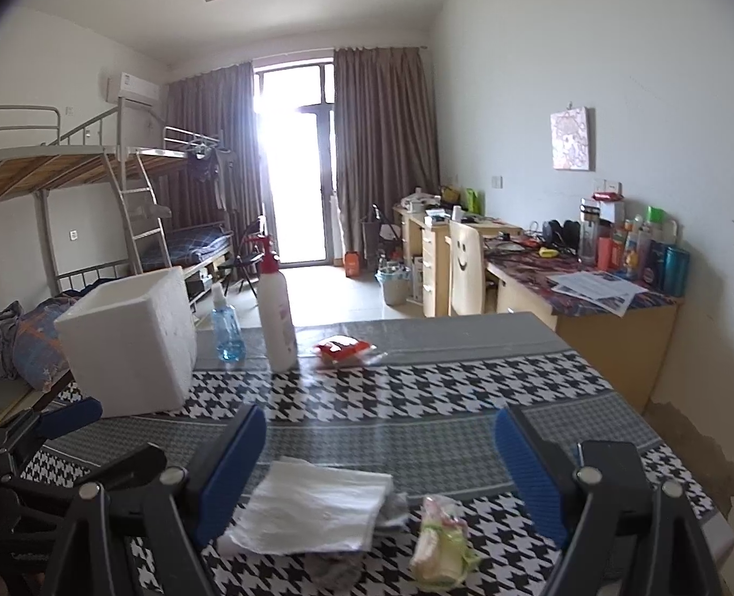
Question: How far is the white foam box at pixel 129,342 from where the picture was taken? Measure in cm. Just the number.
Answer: 33.3

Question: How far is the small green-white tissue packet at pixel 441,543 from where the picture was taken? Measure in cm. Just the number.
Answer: 17.7

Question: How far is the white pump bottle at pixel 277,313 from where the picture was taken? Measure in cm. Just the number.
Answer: 44.3

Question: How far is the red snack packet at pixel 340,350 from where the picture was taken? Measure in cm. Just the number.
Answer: 48.0

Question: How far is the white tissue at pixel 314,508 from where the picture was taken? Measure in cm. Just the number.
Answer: 21.4

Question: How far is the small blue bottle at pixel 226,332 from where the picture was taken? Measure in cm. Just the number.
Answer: 50.0

